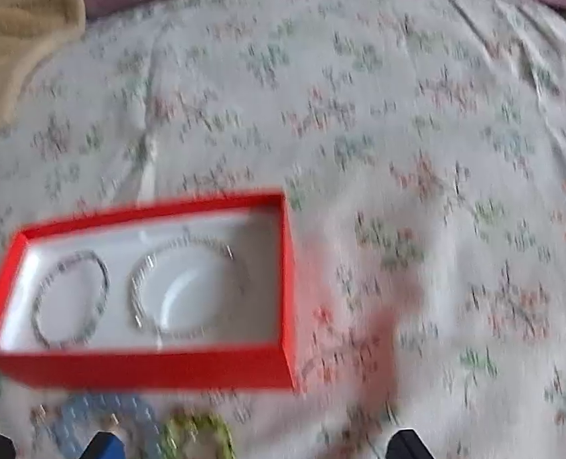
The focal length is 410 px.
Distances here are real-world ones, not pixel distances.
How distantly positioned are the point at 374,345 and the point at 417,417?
48 millimetres

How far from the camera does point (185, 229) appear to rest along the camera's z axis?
235 mm

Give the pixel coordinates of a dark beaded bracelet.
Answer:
(104, 280)

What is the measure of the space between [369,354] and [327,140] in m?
0.171

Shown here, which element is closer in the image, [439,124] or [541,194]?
[541,194]

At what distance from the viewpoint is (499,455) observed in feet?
0.538

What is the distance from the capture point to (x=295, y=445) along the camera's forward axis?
0.186 metres

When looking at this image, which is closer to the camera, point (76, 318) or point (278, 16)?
point (76, 318)

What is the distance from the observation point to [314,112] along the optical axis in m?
0.336

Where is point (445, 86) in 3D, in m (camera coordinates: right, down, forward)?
(0.142, -0.133, 0.333)

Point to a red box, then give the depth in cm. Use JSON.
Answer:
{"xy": [148, 370], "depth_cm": 18.7}

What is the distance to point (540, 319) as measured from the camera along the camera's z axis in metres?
0.208

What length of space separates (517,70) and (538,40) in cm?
7.7

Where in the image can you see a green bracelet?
(175, 440)

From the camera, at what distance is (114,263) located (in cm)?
23.2

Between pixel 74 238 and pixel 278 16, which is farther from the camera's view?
pixel 278 16

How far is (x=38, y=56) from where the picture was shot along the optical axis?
0.440 meters

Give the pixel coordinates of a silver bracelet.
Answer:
(136, 286)

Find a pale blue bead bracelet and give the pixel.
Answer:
(67, 427)

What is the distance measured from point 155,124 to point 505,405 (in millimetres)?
336

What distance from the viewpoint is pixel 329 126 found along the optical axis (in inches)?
12.87

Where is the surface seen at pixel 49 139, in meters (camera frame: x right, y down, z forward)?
(-0.237, -0.107, 0.380)
